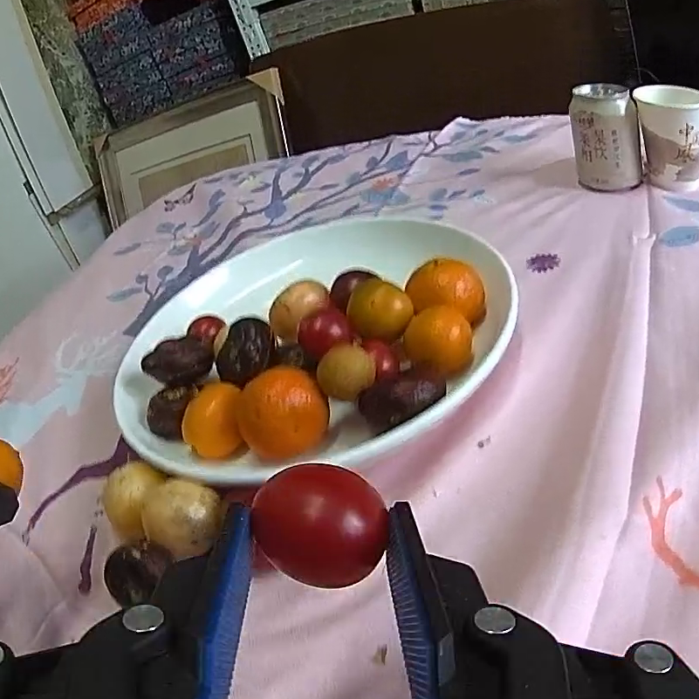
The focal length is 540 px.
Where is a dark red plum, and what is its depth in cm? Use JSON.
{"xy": [319, 524], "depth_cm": 11.7}
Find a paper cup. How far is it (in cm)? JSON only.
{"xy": [674, 136], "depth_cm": 34.8}
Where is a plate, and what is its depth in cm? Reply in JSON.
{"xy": [500, 290], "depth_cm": 29.9}
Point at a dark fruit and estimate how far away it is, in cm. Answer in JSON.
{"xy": [135, 571], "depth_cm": 21.9}
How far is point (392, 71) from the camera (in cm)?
111.9
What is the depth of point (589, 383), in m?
0.257
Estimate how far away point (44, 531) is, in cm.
30.4
